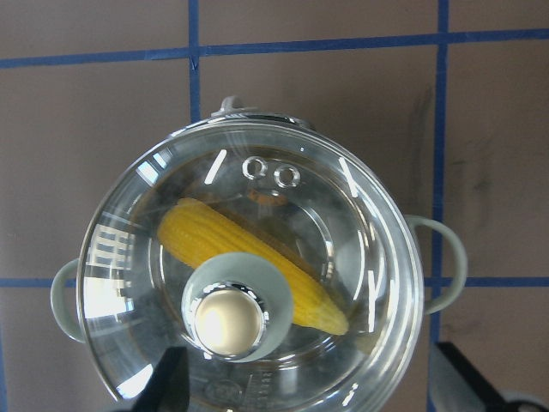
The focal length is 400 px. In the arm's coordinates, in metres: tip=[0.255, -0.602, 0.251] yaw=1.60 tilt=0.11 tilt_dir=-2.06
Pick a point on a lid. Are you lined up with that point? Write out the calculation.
Lid: at (302, 321)
Where the gripper would land: (311, 266)
Gap right in the image ≈ -0.007 m
Gap up in the image ≈ -0.044 m
Image right, in the arm's axes = (cos(yaw), sin(yaw)) = (cos(1.60), sin(1.60)) = (-0.029, 1.000)
Image up, in the arm's axes = (-sin(yaw), cos(yaw)) = (-1.000, -0.029)
Move = gap right × image right + gap up × image up = -0.007 × (-0.029, 1.000) + (-0.044) × (-1.000, -0.029) = (0.044, -0.006) m
New position = tip + move = (0.255, -0.602) + (0.044, -0.006) = (0.299, -0.608) m
Length of the move = √(0.044² + (-0.006)²) = 0.044 m
Lined up (within 0.02 m)? 0.044 ≥ 0.02, so no
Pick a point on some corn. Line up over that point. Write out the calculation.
Corn: at (195, 233)
Where the gripper would land: (311, 266)
Gap right in the image ≈ -0.094 m
Gap up in the image ≈ 0.031 m
Image right, in the arm's axes = (cos(yaw), sin(yaw)) = (cos(1.60), sin(1.60)) = (-0.029, 1.000)
Image up, in the arm's axes = (-sin(yaw), cos(yaw)) = (-1.000, -0.029)
Move = gap right × image right + gap up × image up = -0.094 × (-0.029, 1.000) + 0.031 × (-1.000, -0.029) = (-0.028, -0.095) m
New position = tip + move = (0.255, -0.602) + (-0.028, -0.095) = (0.227, -0.697) m
Length of the move = √((-0.028)² + (-0.095)²) = 0.099 m
Lined up already (within 0.02 m)? 0.099 ≥ 0.02, so no
